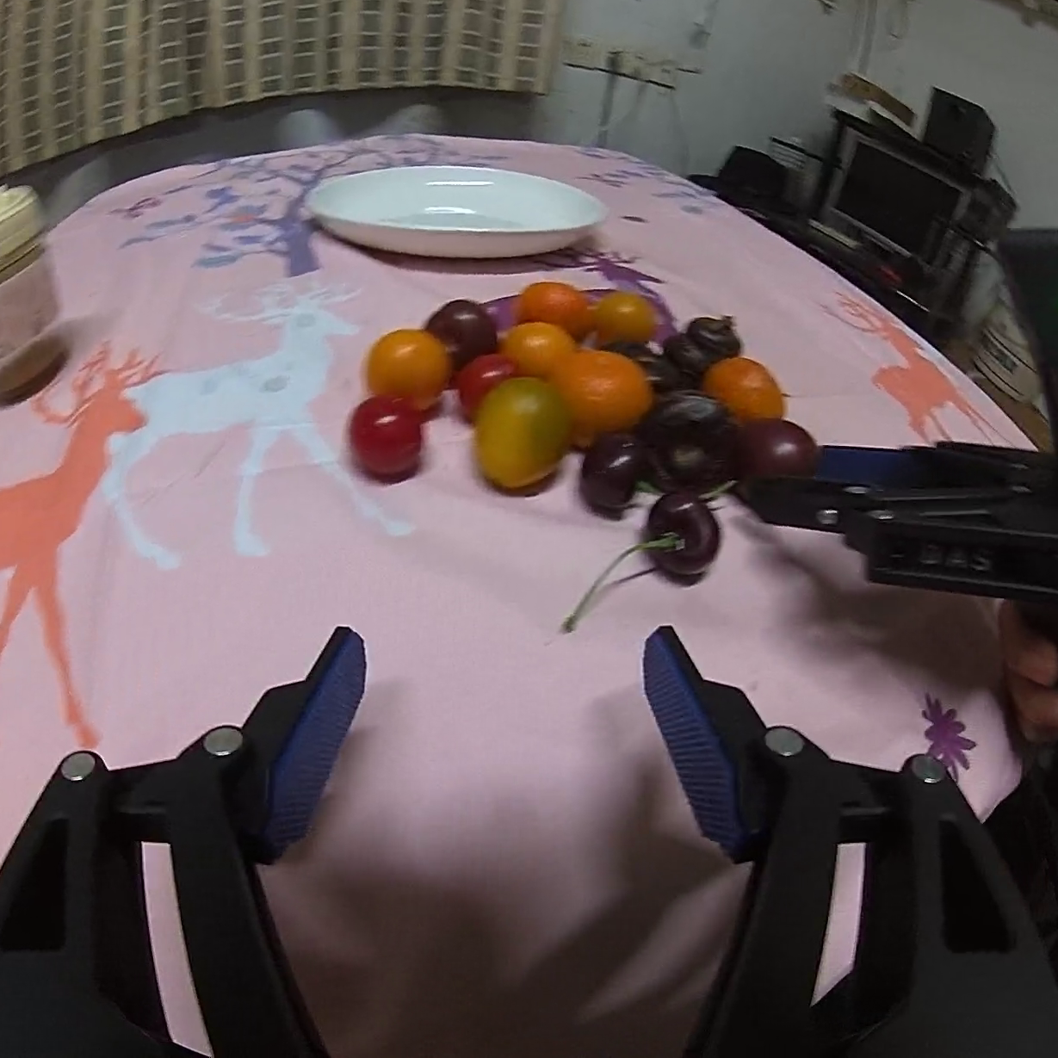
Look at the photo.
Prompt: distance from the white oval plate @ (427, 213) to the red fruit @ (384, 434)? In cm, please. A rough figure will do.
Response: 35 cm

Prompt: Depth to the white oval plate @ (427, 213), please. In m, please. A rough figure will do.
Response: 0.43 m

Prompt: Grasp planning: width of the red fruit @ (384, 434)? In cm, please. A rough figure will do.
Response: 3 cm

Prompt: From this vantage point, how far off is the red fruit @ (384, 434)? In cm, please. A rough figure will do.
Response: 19 cm

